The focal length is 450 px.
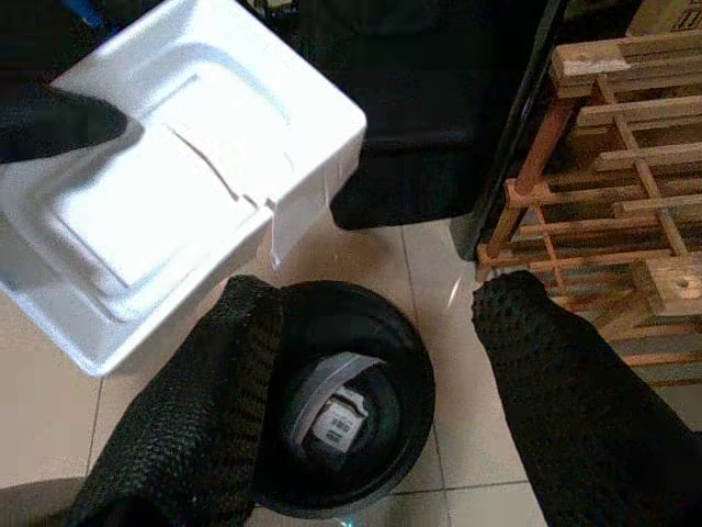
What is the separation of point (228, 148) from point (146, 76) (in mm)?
50

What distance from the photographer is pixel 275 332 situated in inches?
3.69

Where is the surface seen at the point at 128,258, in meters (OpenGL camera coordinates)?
(-0.101, 0.000, -0.204)

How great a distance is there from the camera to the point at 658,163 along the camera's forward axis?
364mm

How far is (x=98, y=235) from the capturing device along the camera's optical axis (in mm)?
204

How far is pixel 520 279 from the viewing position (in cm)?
9.1

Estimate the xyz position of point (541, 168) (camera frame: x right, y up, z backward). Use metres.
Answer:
(0.210, 0.099, -0.486)

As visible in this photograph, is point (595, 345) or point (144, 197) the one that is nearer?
point (595, 345)

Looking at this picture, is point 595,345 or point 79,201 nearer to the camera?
point 595,345

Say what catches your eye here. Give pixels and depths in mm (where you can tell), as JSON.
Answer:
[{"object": "label", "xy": [335, 411], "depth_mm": 625}, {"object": "tray", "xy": [165, 221], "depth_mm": 208}, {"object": "bin", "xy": [362, 331]}]

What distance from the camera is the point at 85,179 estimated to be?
0.20 metres

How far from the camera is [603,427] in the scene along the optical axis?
6.1 cm

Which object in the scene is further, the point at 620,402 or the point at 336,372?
the point at 336,372

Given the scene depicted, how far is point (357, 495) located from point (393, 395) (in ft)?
0.59

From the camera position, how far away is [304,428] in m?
0.59

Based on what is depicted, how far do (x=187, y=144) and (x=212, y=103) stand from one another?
2.6cm

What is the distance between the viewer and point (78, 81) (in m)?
0.18

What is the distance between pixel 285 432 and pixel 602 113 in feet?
1.68
